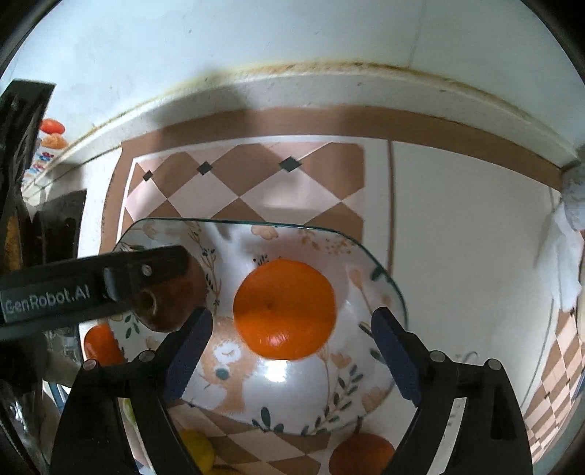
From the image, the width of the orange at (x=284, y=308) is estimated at 6 centimetres.
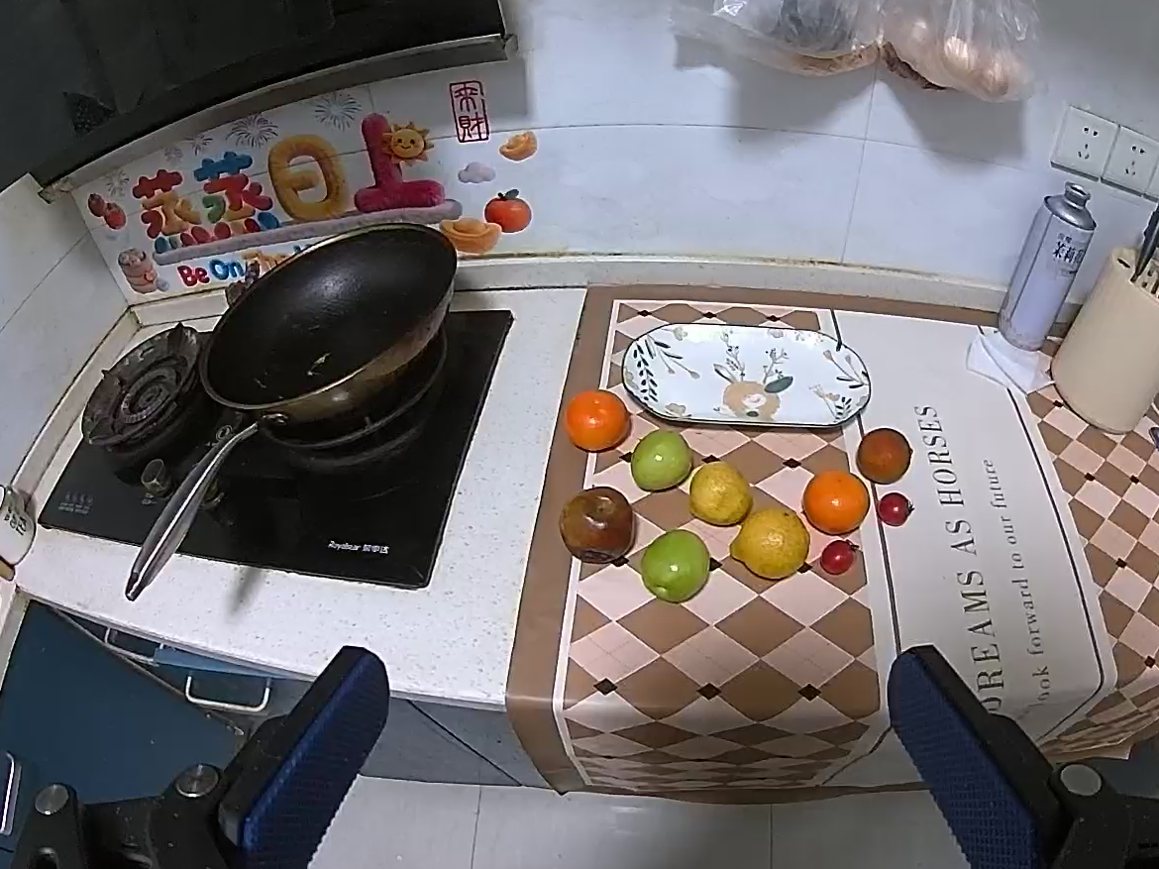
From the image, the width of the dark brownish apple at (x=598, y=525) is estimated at 7 centimetres.
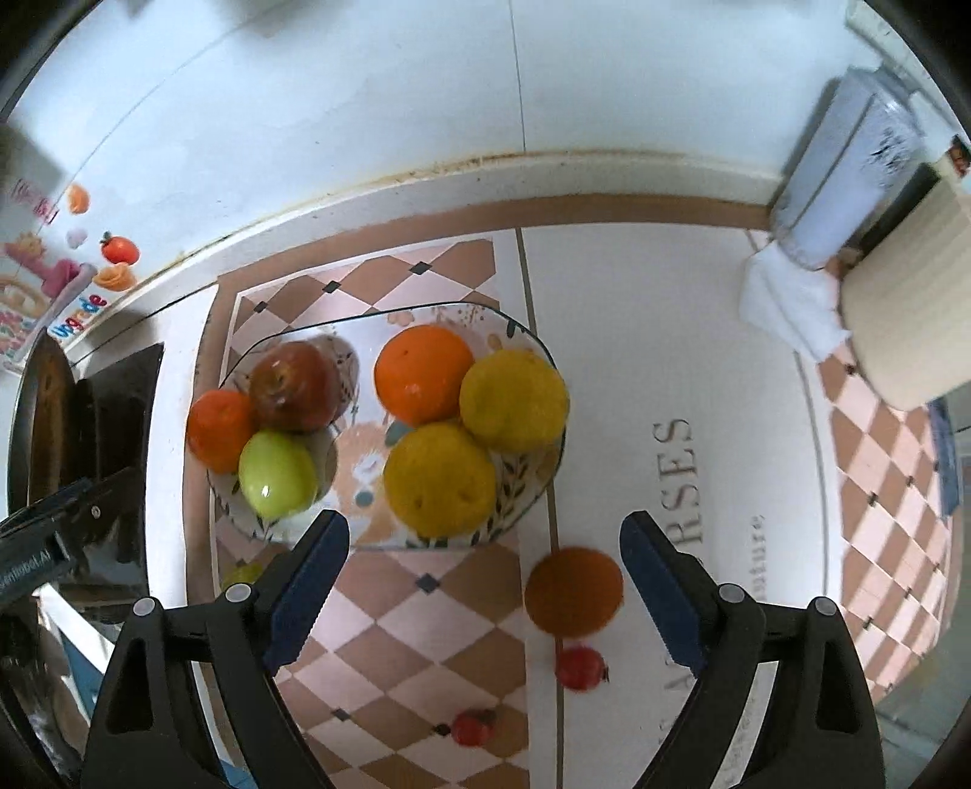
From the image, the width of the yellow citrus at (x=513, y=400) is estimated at 6 centimetres.
